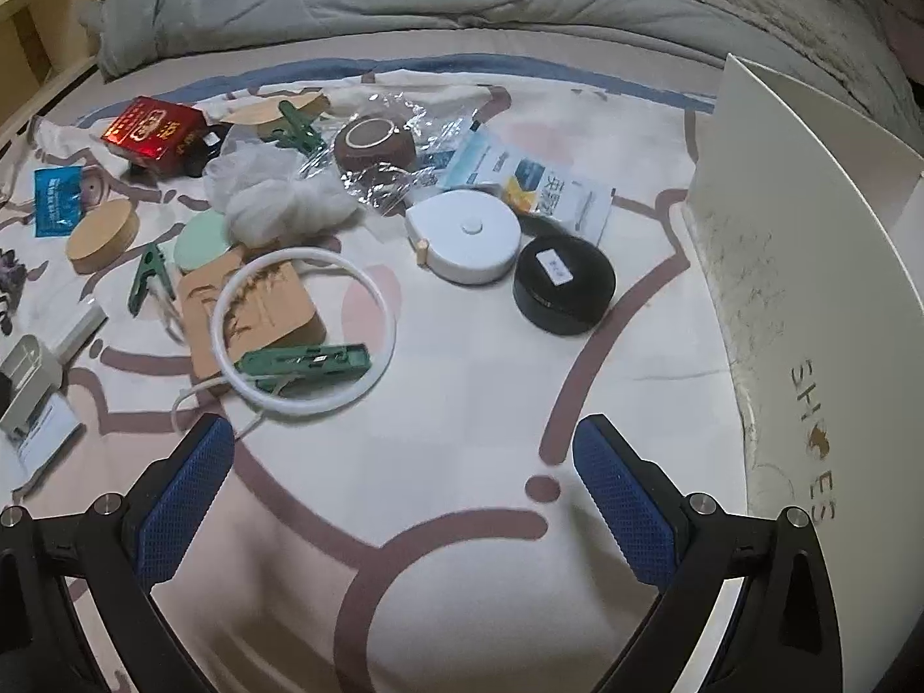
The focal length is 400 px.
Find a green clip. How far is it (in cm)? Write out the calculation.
Location: (305, 361)
Opposite edges: (245, 374), (368, 351)
Size in pixels = √((368 - 245)² + (374 - 351)²) = 125 px
Physical size ≈ 5.3 cm
Distance from the camera = focal length × physical size / size in pixels = 400 × 5.3 / 125 = 17.0 cm
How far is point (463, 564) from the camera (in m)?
0.12
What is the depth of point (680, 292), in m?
0.18
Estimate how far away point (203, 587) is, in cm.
11.2
